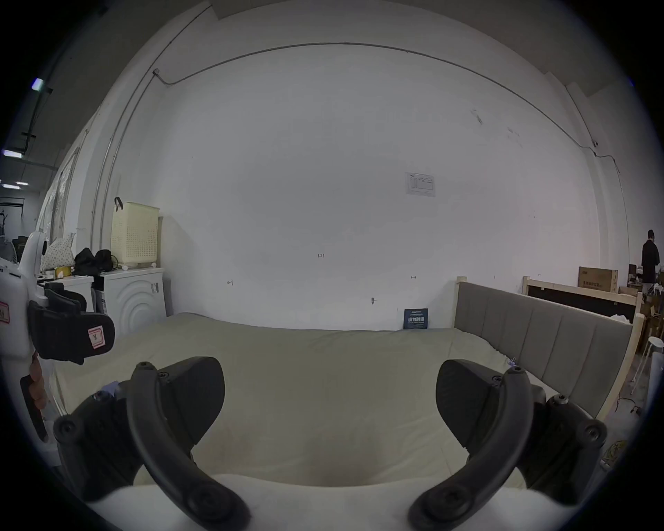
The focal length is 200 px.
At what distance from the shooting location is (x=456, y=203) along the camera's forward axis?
1197 millimetres

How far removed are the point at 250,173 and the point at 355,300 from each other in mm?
1138

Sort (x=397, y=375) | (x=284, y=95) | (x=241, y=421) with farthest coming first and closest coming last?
(x=284, y=95), (x=397, y=375), (x=241, y=421)

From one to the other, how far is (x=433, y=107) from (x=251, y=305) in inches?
84.41

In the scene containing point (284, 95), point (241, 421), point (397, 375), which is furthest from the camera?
point (284, 95)

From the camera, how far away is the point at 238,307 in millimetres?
1255

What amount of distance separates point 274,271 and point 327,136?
3.325 ft

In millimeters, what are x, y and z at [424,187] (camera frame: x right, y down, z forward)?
(638, -540, 1197)

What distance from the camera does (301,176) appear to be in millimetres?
1210

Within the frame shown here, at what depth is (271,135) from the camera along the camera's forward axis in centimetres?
119.6

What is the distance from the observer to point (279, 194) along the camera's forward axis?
3.994 feet

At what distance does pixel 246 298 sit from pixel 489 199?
78.90 inches

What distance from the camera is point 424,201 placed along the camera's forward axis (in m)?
1.20

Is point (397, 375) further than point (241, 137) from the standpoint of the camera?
No

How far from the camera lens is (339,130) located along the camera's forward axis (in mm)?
1187

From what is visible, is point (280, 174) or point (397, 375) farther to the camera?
point (280, 174)

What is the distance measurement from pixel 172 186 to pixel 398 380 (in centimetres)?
204.5

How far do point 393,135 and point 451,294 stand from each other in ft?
3.99

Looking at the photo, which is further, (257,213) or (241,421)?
(257,213)

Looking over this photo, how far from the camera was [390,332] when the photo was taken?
3.766ft

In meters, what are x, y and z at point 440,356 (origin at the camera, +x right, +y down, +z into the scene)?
(0.499, 0.419, 0.757)

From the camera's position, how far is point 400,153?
118.8 centimetres

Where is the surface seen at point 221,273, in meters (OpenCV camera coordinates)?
(-0.779, 0.052, 1.251)
